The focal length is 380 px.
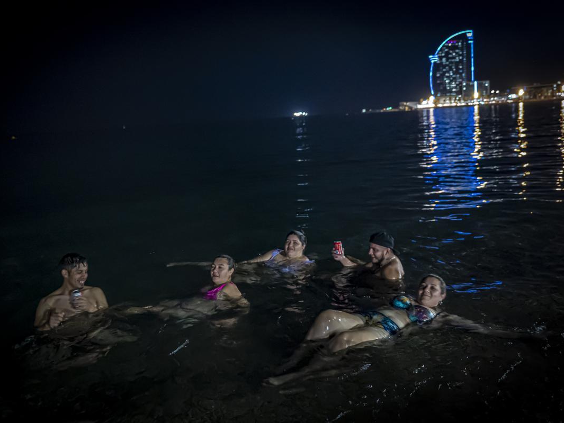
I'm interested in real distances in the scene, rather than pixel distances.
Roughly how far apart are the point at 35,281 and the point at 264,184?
13.5 meters

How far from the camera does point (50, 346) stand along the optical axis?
6064 mm

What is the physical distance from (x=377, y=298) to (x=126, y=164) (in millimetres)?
34322

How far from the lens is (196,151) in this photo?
46.4m

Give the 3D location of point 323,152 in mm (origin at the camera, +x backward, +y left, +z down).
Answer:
(-36990, -4015, -5758)

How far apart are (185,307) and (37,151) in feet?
249

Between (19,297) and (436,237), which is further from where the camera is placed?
(436,237)

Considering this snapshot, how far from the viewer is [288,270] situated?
9.09m

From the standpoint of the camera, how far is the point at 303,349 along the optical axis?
5.45m

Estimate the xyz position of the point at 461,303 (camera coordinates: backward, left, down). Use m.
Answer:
(-6.98, -3.29, 1.69)

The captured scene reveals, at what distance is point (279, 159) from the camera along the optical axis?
33719 millimetres

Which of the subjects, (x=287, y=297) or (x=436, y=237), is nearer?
(x=287, y=297)

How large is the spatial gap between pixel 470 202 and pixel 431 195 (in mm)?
1955

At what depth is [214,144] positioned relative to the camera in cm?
5674

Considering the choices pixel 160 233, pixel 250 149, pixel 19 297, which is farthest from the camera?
pixel 250 149

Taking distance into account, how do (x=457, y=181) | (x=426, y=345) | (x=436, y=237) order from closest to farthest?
1. (x=426, y=345)
2. (x=436, y=237)
3. (x=457, y=181)

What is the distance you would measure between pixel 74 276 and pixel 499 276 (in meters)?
8.23

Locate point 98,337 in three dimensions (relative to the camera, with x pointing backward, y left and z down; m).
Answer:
(-6.27, 3.01, 2.07)

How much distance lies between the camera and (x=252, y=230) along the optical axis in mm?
13253

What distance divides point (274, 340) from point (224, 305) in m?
1.49

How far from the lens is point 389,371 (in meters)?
5.06

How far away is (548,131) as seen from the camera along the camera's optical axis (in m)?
36.8
